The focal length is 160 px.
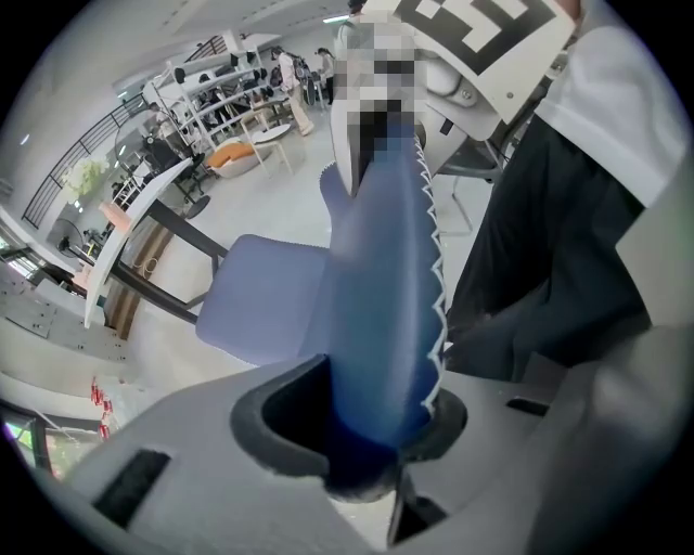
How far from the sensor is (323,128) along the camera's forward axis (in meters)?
2.164

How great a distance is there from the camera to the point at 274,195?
141.6 centimetres

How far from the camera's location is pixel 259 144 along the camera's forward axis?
1.211m

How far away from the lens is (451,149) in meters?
0.089

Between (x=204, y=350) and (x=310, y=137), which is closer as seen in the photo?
(x=204, y=350)

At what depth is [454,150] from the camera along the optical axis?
0.089 metres

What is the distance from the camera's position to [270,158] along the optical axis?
1853 mm

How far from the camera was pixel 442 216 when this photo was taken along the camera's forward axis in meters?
1.054

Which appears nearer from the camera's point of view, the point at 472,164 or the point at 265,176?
the point at 472,164

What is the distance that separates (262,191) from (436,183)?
168.1 cm

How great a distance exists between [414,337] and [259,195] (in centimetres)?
187.4

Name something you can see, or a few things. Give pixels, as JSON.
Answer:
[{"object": "backrest", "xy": [381, 292]}]

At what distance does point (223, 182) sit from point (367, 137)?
8.960 ft

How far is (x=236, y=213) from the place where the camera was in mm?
1407

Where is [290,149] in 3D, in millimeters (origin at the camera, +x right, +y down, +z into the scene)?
(-789, -1789, 1902)

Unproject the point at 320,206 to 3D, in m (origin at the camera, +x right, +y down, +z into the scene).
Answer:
(-0.205, -0.555, 1.246)

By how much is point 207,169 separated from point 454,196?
322.6cm

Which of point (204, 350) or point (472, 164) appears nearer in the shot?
point (472, 164)
